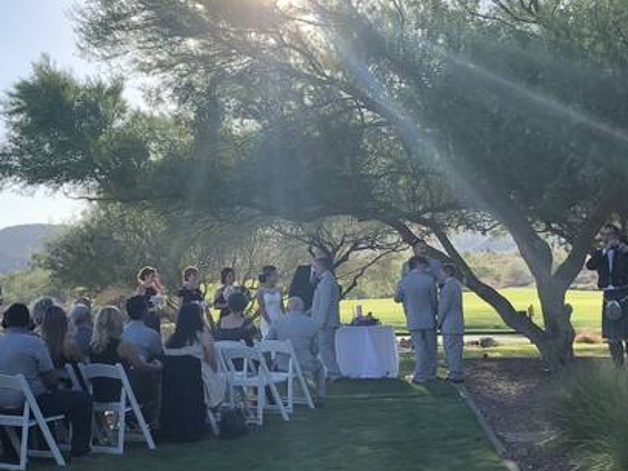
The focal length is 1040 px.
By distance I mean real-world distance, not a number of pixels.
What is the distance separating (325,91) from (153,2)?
286 centimetres

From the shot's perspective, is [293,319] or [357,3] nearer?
[293,319]

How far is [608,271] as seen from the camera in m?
12.3

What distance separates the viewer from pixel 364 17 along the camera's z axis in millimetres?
14559

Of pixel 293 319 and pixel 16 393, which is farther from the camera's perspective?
pixel 293 319

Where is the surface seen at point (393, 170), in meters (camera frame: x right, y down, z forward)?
(1.18, -1.00, 15.93)

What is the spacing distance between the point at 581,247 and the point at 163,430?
807cm

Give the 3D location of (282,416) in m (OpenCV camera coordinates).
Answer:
(-0.33, 1.85, 10.67)

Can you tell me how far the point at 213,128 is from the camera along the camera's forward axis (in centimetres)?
1567

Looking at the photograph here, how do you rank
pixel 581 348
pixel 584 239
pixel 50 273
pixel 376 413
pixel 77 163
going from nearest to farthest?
1. pixel 376 413
2. pixel 584 239
3. pixel 77 163
4. pixel 581 348
5. pixel 50 273

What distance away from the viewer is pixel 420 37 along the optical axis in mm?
13832

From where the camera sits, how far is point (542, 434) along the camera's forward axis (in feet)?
28.4

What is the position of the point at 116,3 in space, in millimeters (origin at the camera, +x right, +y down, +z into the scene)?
(-2919, -3428, 15031)

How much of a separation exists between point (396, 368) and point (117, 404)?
6746 millimetres

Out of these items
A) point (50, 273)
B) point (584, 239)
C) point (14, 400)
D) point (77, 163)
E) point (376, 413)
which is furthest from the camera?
point (50, 273)

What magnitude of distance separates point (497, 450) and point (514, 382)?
5.73 meters

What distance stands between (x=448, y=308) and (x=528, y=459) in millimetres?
6203

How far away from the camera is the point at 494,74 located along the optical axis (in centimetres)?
1276

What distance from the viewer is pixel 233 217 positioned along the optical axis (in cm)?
1602

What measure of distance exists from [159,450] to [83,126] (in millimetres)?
11145

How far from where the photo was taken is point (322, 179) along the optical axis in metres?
15.2

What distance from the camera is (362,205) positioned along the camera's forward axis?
15.7 m

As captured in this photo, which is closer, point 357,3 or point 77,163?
point 357,3
